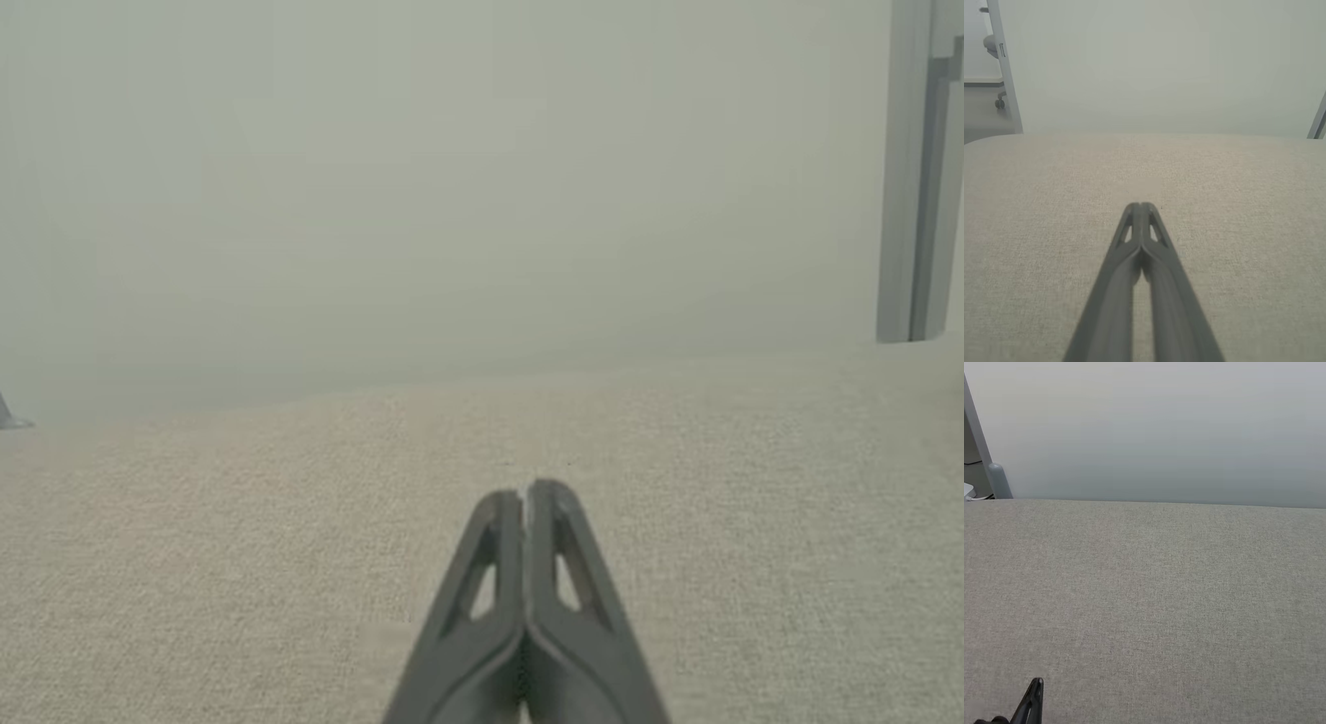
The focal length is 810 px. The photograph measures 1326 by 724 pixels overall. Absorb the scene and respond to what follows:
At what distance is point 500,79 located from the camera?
0.723 metres

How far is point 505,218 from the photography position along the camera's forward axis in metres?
0.770

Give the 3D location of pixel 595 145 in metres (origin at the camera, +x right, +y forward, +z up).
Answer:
(0.100, 0.732, 0.192)

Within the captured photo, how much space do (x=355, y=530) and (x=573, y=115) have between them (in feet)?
1.621

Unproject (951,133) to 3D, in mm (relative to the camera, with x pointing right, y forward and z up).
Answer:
(398, 682, 194)

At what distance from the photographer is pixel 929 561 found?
0.881 ft

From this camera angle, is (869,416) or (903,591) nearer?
(903,591)

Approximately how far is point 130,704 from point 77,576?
0.107 m

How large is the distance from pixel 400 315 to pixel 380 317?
2.1 cm

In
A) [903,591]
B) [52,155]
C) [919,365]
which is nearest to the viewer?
[903,591]

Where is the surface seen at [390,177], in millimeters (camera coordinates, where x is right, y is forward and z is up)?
(-85, 773, 170)

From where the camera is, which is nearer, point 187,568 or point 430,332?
point 187,568

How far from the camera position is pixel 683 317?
778 mm

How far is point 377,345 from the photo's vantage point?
2.762 feet

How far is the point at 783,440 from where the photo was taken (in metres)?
0.354

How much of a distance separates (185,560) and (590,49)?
1.777ft

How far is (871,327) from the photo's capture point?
0.749 metres

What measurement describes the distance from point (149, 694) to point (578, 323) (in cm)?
58.3

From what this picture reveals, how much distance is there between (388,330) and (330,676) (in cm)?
58.5

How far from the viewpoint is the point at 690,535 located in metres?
0.302

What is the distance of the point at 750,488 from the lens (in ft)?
1.064

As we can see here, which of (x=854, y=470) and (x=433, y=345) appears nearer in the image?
(x=854, y=470)

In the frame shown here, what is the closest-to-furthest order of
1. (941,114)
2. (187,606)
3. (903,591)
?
1. (903,591)
2. (187,606)
3. (941,114)
